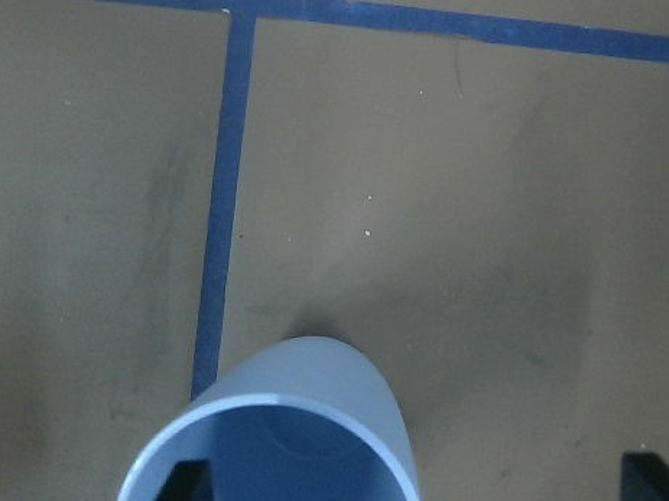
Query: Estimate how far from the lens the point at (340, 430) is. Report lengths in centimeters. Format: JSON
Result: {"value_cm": 26.9}
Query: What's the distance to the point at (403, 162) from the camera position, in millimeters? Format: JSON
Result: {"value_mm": 257}
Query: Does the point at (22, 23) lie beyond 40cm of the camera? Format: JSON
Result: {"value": false}
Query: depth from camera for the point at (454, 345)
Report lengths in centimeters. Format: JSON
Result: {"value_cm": 26.3}
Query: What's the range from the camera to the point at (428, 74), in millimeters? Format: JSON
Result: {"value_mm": 252}
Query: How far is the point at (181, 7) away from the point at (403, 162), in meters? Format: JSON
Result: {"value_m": 0.104}
